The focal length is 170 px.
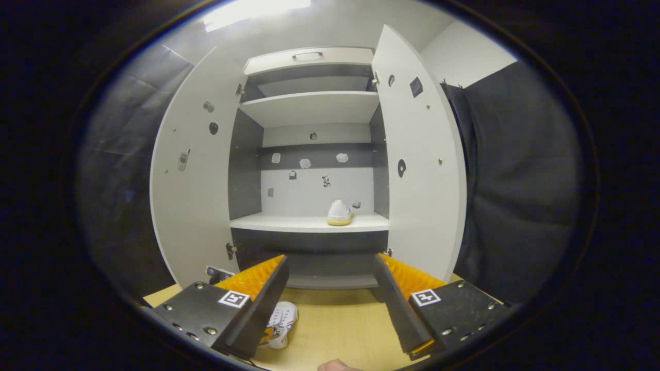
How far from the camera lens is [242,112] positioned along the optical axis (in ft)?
1.62

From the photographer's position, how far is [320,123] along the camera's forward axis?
27.93 inches

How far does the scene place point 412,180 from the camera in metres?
0.29

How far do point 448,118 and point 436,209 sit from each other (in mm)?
146

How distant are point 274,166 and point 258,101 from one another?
352mm

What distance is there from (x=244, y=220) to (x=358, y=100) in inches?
23.76

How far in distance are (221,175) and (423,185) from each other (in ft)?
1.60

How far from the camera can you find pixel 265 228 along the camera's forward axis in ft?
1.40

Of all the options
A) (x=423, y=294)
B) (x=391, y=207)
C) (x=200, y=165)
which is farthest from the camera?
(x=391, y=207)

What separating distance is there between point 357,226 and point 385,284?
326 mm

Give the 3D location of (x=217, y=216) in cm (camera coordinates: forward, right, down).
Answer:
(36.5, -30.6, 8.1)

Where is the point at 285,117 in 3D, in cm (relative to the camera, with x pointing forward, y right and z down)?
(61.2, -18.6, -34.3)

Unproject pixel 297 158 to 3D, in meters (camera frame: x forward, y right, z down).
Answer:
(0.725, -0.148, -0.160)

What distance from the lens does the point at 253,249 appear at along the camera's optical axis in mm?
553

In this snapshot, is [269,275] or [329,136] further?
[329,136]

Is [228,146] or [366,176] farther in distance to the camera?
[366,176]

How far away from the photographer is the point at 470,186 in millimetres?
778

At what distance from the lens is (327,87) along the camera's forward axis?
61.5cm

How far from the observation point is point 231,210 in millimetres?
471

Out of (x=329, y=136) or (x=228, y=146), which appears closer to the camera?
(x=228, y=146)

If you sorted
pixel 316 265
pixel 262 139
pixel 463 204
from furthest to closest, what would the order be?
pixel 262 139
pixel 316 265
pixel 463 204

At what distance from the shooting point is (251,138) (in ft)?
1.99

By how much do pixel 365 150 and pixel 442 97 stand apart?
1.861 feet
